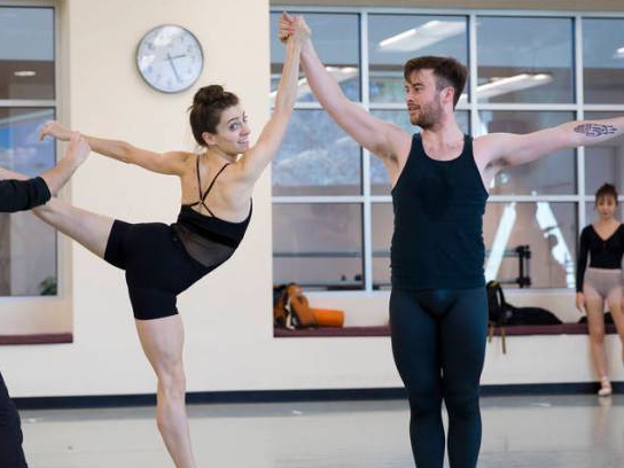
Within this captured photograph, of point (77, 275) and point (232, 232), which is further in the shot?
point (77, 275)

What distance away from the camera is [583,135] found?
4.25m

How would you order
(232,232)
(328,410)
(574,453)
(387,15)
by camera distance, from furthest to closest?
(387,15) → (328,410) → (574,453) → (232,232)

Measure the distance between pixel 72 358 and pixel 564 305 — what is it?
13.9 ft

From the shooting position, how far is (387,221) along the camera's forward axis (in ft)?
33.8

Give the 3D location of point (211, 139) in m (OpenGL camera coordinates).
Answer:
(-0.35, 0.33, -4.18)

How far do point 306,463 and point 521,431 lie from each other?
174 cm

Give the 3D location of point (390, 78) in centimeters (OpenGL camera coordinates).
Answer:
(67, 133, -1036)

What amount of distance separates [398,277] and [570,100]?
681 centimetres

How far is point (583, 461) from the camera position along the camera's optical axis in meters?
5.89

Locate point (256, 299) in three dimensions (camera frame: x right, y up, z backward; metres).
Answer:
(-0.43, -0.51, -9.34)

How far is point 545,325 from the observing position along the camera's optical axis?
996cm

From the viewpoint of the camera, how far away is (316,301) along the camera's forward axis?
10.1 metres

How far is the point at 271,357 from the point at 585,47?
3982mm

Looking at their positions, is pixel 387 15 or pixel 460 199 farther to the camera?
pixel 387 15

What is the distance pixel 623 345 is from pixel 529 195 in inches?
65.9

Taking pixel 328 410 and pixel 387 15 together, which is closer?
pixel 328 410

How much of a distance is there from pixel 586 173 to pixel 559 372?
1.94m

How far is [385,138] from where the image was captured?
426 centimetres

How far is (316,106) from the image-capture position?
1027 cm

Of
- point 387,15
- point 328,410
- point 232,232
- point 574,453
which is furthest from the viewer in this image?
point 387,15

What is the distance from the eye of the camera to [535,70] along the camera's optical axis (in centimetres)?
1061

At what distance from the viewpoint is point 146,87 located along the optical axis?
920 cm
